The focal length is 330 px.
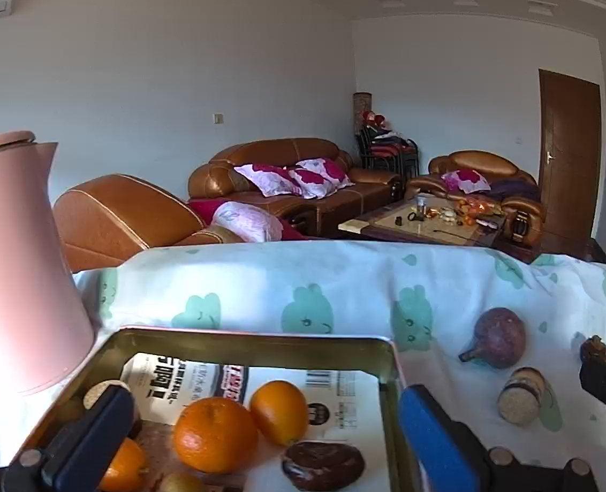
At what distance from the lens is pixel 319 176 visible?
2.840m

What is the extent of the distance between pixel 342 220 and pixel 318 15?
2932 millimetres

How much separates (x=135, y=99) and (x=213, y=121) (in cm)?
75.4

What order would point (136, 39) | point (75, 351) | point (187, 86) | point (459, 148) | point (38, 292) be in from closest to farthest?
point (38, 292)
point (75, 351)
point (136, 39)
point (187, 86)
point (459, 148)

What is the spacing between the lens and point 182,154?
2.457 meters

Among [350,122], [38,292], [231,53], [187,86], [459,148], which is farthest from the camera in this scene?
[350,122]

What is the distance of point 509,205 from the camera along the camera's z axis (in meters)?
2.775

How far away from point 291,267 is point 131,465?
0.205 meters

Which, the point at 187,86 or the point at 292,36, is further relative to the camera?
the point at 292,36

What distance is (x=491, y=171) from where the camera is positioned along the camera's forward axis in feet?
10.862

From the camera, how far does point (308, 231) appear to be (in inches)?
89.81

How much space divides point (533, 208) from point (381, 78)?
2691 mm

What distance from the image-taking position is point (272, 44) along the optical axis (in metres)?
3.006

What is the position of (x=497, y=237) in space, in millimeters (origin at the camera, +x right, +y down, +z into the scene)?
(1147, -89, 1695)

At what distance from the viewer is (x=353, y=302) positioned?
27.1 cm

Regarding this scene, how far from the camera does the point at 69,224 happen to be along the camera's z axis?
1.198 meters

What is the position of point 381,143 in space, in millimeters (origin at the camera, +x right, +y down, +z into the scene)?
(996, -1293, 3890)

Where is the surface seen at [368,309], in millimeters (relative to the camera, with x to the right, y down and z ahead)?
(55, 52, 267)

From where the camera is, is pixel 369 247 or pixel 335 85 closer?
pixel 369 247

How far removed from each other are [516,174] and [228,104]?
124.62 inches

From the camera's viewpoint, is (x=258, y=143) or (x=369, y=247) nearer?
(x=369, y=247)

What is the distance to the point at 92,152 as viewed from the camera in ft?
6.075

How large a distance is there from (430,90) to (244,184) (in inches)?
120.08
